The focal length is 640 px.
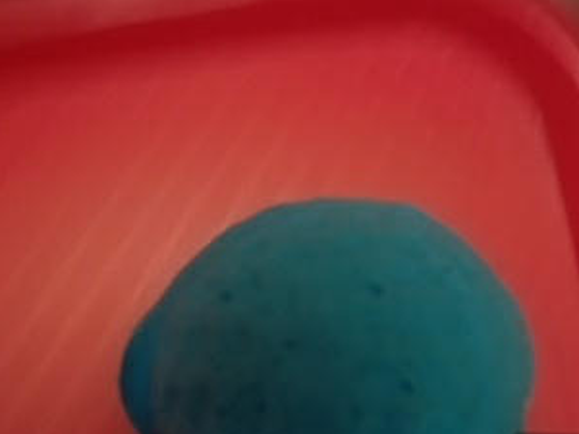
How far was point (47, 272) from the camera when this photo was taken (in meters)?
0.140

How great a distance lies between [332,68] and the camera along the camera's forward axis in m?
0.158

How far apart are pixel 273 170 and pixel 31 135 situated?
0.054 metres

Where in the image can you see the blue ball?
(330, 431)

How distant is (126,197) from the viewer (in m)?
0.145

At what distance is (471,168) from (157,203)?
0.256ft

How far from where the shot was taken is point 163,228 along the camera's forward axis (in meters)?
0.146

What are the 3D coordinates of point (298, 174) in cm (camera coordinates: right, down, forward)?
(0.2, -1.0, 15.3)

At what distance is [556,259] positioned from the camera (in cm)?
16.1

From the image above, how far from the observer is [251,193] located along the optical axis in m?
0.150

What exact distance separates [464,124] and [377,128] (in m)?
0.023

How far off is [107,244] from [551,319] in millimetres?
110

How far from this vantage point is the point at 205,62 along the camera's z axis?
0.493ft

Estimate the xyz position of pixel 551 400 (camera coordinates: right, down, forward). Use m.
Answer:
(0.066, 0.046, 0.155)

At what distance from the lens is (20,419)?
134 millimetres
